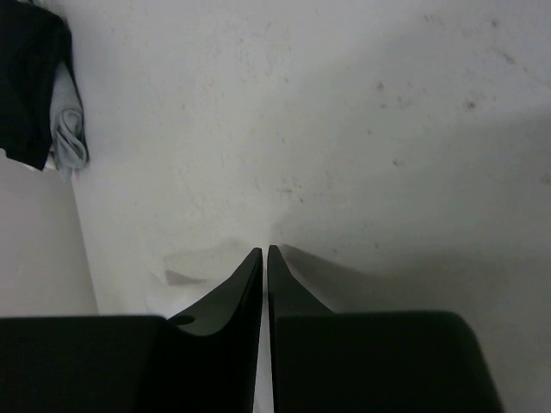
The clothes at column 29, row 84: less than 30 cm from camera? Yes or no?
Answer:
No.
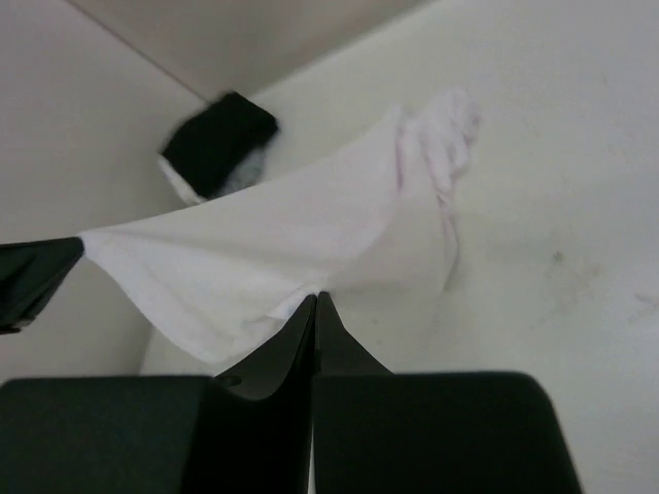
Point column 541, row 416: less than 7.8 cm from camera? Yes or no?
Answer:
Yes.
